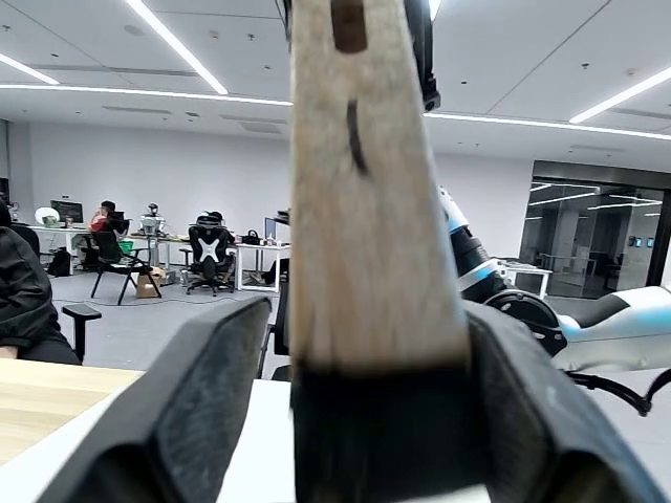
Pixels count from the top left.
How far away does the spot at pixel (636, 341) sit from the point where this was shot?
11.4 inches.
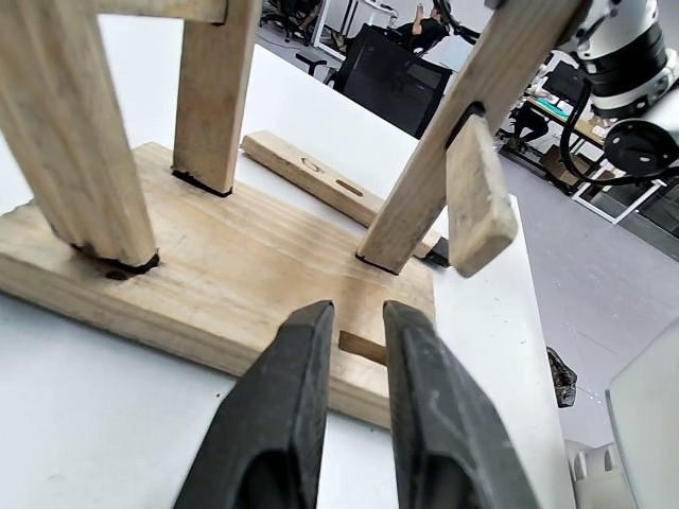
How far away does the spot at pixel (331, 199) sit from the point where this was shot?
12.5 inches.
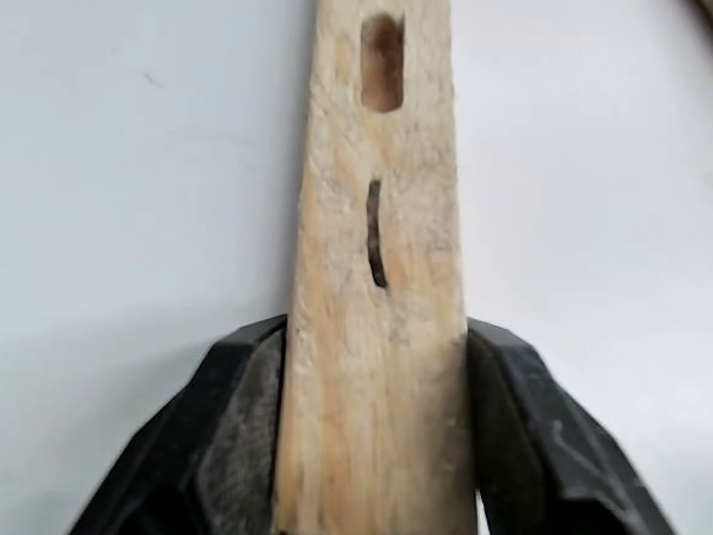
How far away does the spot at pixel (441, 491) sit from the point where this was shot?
2.7 inches.
